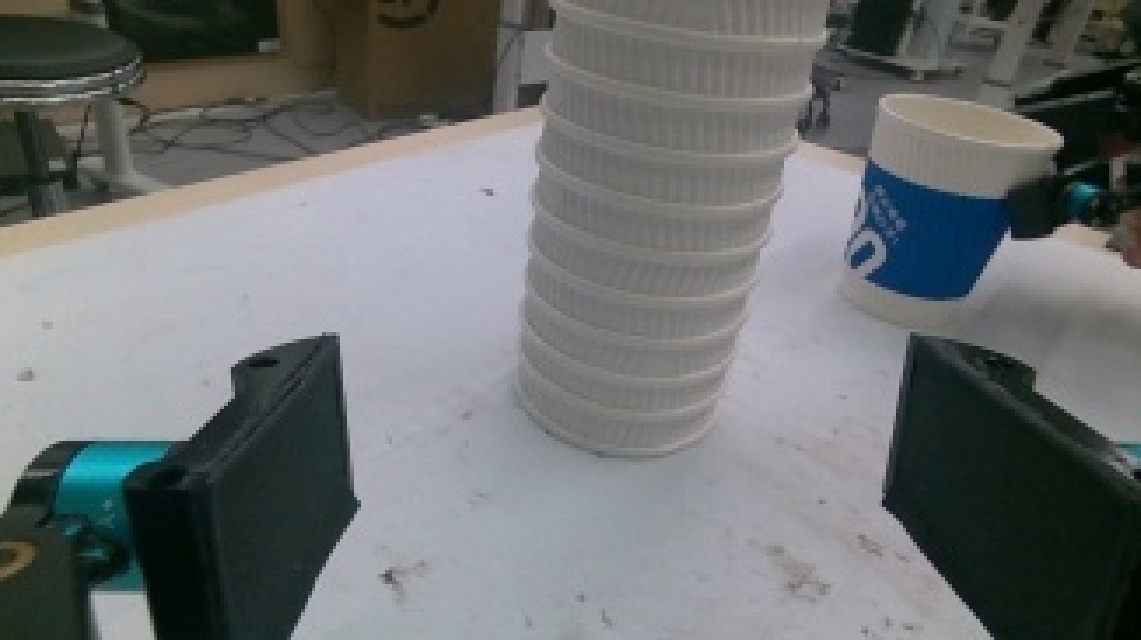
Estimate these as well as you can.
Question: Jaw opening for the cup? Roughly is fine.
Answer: 63 millimeters.

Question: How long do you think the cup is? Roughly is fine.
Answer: 109 millimeters.

